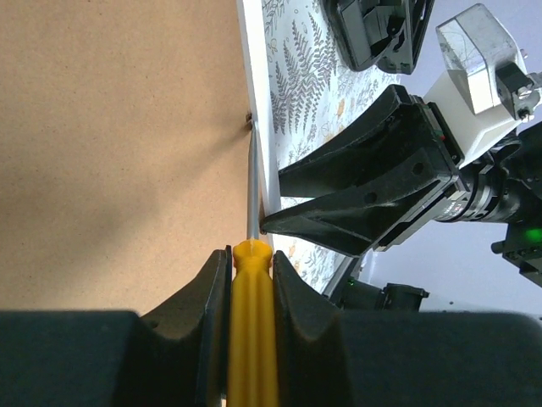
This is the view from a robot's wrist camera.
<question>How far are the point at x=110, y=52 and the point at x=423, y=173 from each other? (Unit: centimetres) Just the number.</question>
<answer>16.9</answer>
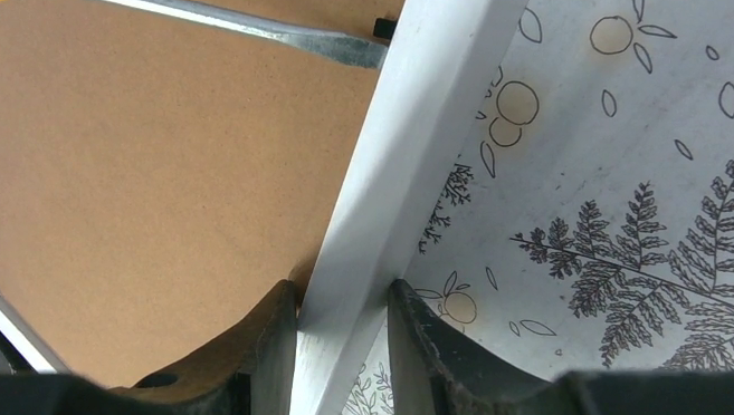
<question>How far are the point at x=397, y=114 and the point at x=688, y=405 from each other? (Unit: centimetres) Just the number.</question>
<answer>9.3</answer>
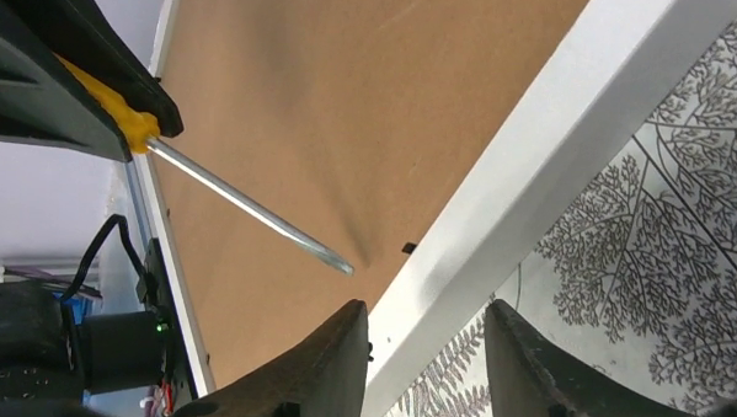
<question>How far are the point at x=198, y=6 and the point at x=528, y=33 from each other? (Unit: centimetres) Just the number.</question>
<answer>28.3</answer>
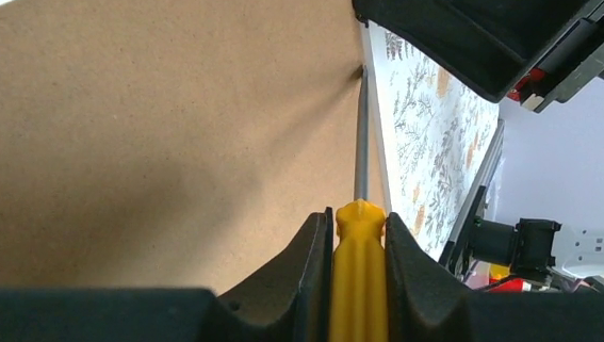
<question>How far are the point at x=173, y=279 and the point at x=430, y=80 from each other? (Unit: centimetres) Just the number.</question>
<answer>31.6</answer>
